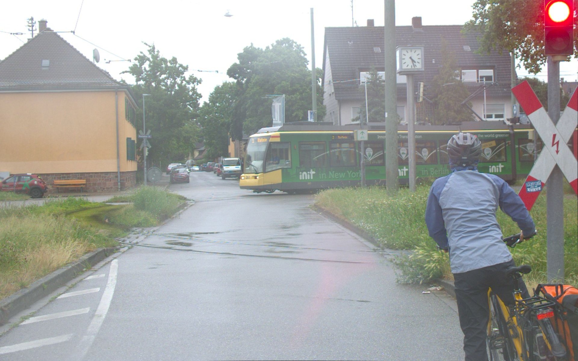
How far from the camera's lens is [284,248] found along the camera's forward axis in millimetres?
17718

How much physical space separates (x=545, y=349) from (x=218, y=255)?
1105cm

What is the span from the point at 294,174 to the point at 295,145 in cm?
140

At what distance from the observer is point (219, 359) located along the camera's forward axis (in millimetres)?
8013

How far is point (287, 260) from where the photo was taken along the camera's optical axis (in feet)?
50.2

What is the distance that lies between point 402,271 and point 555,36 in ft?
90.6

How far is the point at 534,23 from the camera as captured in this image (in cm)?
3673

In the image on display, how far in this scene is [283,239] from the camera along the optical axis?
19.6 metres

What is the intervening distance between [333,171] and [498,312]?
44.0 meters

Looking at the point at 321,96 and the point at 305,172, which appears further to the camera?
the point at 321,96

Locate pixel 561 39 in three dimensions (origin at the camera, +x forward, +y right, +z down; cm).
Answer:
(3976, 1058, -527)

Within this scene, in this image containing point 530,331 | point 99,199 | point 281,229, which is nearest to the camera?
point 530,331

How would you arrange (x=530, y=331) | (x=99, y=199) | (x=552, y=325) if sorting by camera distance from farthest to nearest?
(x=99, y=199), (x=530, y=331), (x=552, y=325)

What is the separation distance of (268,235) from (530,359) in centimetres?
1494

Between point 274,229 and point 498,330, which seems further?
point 274,229

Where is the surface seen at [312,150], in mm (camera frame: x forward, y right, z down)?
(48986, 1190, -1250)

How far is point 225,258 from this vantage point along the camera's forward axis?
15903 mm

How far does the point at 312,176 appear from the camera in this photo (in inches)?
1936

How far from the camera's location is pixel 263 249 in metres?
17.7

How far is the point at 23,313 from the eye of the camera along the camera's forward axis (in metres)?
9.88

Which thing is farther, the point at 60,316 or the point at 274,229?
the point at 274,229

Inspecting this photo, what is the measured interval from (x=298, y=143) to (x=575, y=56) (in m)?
13.6

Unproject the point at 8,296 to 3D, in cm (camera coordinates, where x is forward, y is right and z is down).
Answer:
(1054, -285, 122)
